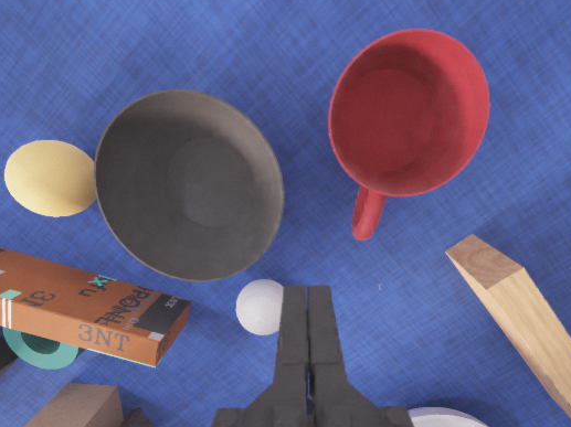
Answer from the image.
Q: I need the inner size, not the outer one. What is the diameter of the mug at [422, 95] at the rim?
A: 7.2 centimeters
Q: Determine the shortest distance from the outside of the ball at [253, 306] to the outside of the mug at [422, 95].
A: 6.6 centimeters
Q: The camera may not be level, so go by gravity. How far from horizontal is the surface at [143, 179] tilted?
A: 51°
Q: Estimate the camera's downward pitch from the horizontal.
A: 75°
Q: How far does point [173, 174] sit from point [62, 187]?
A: 6.4 centimeters
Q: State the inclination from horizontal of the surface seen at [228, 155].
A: 0°
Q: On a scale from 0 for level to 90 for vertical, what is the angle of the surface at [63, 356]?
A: 1°
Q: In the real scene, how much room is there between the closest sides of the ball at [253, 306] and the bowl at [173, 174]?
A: 2.4 centimeters
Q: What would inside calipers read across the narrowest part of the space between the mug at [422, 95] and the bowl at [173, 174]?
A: 3.0 centimeters
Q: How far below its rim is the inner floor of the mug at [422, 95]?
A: 5.6 centimeters
